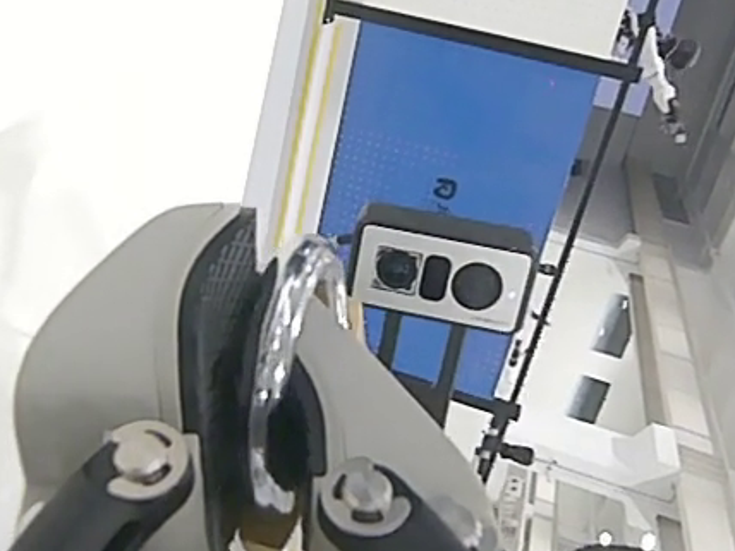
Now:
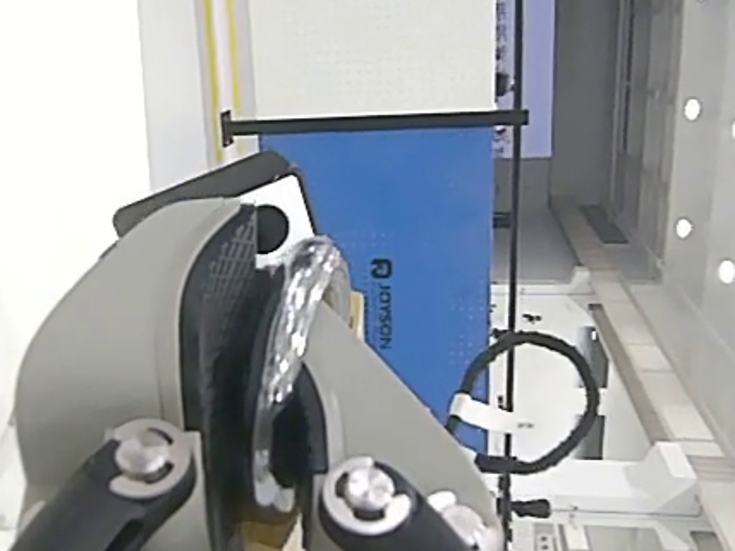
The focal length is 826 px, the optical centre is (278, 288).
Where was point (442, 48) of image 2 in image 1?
out of view
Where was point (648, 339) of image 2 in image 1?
[677, 323]
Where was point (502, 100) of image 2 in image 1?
[618, 49]
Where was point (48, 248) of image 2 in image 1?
[163, 115]
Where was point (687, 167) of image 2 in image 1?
out of view
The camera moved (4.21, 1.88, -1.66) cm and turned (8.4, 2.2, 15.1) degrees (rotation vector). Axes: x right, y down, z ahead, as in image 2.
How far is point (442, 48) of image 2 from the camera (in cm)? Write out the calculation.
In image 1: out of view, so can't triangulate
Estimated depth ≈ 311.6 cm
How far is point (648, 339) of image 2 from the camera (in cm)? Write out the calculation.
In image 1: (677, 323)
Lens distortion: small
With the camera's turn undone = (677, 323) rotated by (-8.4, -2.2, -15.1) degrees = (653, 342)
Disparity in x = 653 - 648 = 5 px, too small to triangulate
Estimated depth ≈ 696.4 cm
